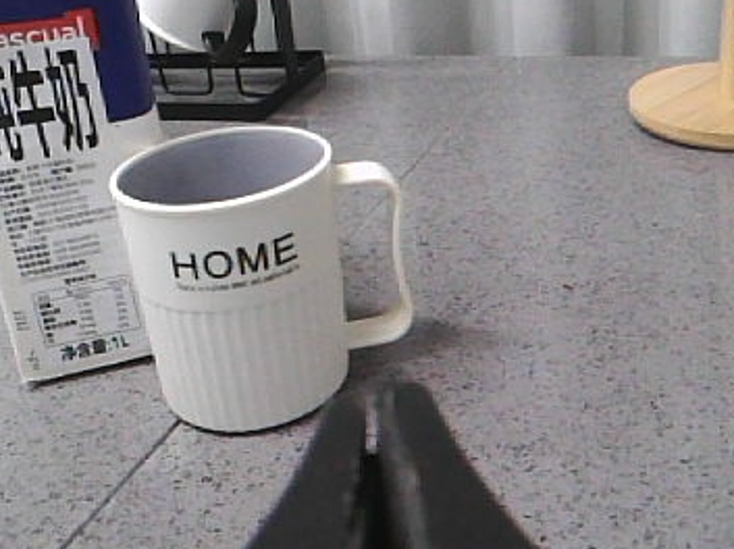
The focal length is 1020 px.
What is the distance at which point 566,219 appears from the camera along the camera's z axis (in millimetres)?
532

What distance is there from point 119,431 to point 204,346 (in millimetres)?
61

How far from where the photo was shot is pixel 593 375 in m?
0.409

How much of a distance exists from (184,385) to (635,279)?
0.691ft

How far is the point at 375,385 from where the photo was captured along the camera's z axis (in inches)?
16.44

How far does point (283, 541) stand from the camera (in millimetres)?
84

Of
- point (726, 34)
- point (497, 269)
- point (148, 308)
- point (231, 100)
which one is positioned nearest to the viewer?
point (148, 308)

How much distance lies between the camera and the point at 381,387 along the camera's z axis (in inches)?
16.43

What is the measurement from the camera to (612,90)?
705 mm

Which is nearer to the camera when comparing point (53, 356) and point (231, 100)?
point (53, 356)

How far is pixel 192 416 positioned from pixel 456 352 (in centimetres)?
11.2

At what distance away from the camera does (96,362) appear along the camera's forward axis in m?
0.447

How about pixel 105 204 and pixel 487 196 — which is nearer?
pixel 105 204

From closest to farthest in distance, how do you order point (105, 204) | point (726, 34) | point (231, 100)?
point (105, 204) → point (726, 34) → point (231, 100)

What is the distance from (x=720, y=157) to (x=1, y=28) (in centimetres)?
39.8

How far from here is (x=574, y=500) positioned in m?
0.348

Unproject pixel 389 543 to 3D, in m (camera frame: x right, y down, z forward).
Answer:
(0.002, 0.024, 0.094)

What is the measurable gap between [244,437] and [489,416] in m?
0.093

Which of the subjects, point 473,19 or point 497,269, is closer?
point 497,269

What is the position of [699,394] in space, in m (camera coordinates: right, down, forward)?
(0.124, 0.044, 0.391)

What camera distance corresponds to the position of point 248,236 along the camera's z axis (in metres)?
0.354

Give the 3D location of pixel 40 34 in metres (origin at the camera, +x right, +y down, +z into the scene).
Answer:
(-0.123, -0.090, 0.380)

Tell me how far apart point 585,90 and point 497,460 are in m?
0.407
